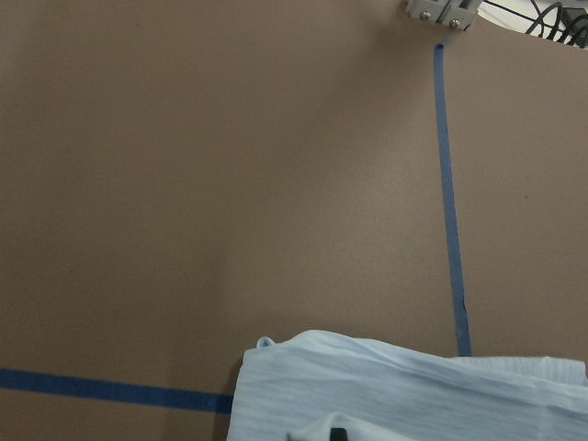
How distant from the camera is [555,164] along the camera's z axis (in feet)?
1.290

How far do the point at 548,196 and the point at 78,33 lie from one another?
0.423m

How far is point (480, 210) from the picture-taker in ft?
1.158

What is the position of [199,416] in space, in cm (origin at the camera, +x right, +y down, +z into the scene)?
(-5.4, 11.1, 24.6)

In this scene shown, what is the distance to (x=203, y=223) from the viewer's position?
0.983 feet

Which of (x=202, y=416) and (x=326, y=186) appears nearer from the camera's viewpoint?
(x=202, y=416)

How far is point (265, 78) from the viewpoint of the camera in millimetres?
369

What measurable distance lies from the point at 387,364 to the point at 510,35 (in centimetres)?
39.2

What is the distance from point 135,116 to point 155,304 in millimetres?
149

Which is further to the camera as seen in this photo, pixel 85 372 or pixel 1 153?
pixel 1 153

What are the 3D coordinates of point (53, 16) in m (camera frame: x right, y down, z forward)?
(-0.199, -0.171, 0.352)

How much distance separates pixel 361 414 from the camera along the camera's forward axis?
0.839ft

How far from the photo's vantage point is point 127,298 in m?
0.267

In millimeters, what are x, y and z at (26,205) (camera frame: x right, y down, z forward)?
(-176, -12, 280)

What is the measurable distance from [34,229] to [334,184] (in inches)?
8.32

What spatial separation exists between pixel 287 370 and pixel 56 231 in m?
0.173

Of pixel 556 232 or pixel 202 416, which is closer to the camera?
pixel 202 416

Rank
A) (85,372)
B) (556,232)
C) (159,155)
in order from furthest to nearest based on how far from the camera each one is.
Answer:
1. (556,232)
2. (159,155)
3. (85,372)

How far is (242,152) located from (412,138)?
0.150 meters

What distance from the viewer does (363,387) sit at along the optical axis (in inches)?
10.30

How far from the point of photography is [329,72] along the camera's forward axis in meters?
0.387

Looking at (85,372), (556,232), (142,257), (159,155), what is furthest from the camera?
(556,232)

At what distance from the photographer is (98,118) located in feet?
1.050
